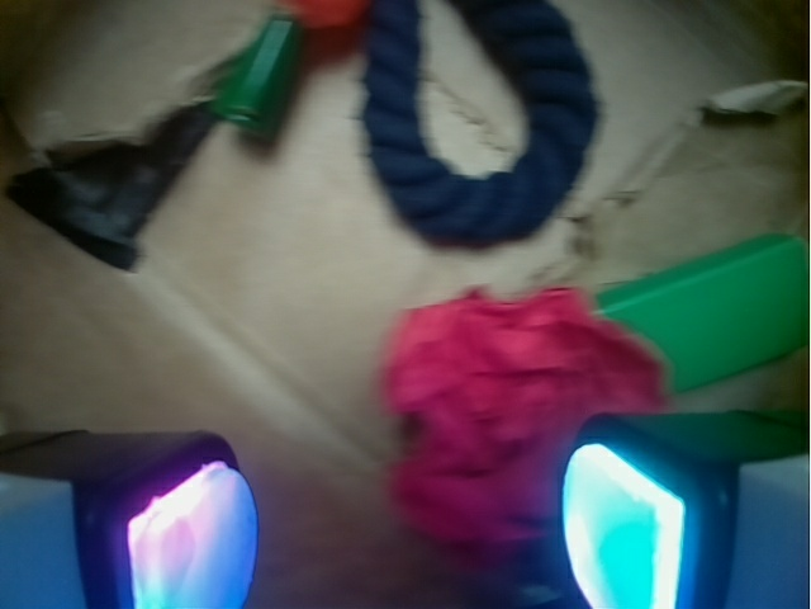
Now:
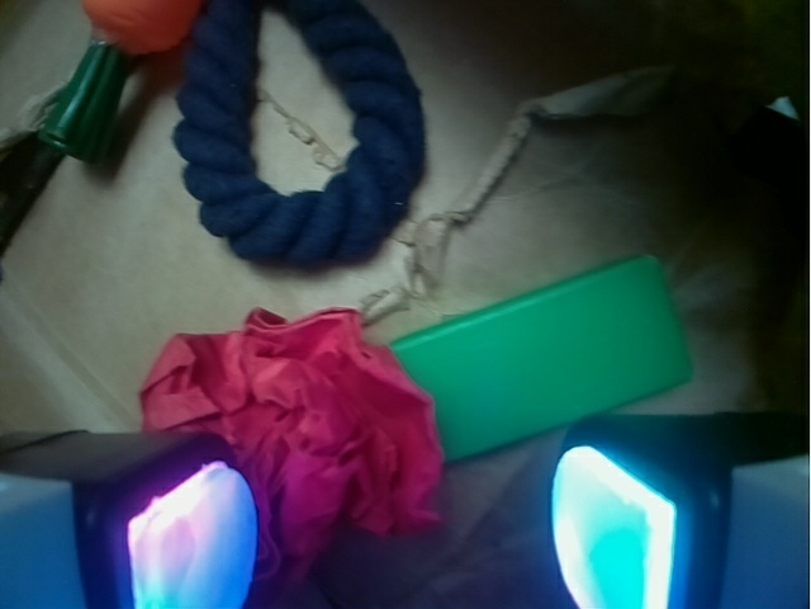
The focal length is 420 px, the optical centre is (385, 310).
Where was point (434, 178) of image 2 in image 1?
[595, 159]
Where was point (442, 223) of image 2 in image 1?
[616, 202]
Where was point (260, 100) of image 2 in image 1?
[424, 80]
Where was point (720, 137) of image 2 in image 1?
out of view
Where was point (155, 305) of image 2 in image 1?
[323, 278]
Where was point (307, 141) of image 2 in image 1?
[474, 121]
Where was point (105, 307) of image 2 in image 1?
[270, 281]
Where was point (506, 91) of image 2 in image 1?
[656, 81]
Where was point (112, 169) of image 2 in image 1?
[267, 145]
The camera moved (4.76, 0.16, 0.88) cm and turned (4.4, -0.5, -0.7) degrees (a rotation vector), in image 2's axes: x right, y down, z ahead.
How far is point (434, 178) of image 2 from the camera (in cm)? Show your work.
Match in image 1: (595, 159)
Lens distortion: small
Without the rotation = (595, 159) rotated by (-4.4, 0.5, 0.7) degrees = (596, 196)
Disparity in x = 596 - 434 = 162 px
Pixels from centre = 596 - 385 = 211 px
Depth = (focal length · move right - pixels from centre · move ahead) / disparity = (420 · 4.76 - 211 · 0.88) / 162 = (1999.2 - 185.68) / 162 = 1813.52 / 162 = 11.2 cm
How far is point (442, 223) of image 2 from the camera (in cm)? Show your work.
Match in image 1: (616, 202)
Lens distortion: small
Without the rotation = (616, 202) rotated by (-4.4, 0.5, 0.7) degrees = (618, 238)
Disparity in x = 618 - 442 = 176 px
Pixels from centre = 618 - 385 = 233 px
Depth = (focal length · move right - pixels from centre · move ahead) / disparity = (420 · 4.76 - 233 · 0.88) / 176 = (1999.2 - 205.04) / 176 = 1794.16 / 176 = 10.2 cm
